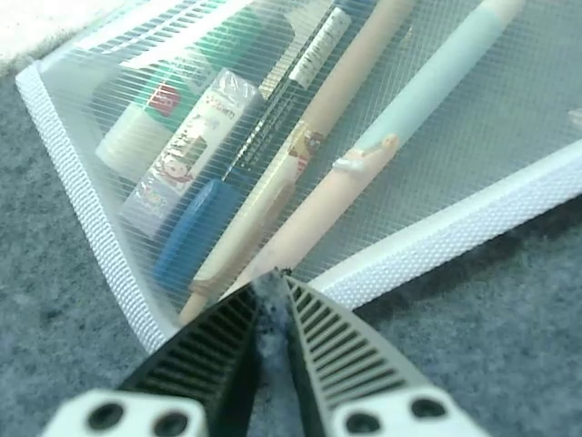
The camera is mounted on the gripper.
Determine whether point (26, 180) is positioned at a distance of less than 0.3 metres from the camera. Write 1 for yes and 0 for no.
1
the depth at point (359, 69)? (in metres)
Maybe 0.144 metres.
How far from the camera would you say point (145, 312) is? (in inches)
I'd estimate 5.6 inches.
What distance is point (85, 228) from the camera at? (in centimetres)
The depth is 14.8 centimetres.
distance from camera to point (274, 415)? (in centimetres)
It's about 13.5 centimetres away.
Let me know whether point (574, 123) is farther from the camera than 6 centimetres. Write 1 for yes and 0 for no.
1
